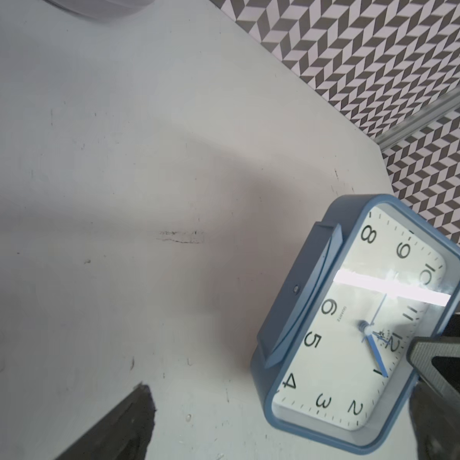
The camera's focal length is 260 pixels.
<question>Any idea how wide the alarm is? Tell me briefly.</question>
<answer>roughly 0.104 m</answer>
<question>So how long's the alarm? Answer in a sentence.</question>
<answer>It's about 0.154 m long.</answer>
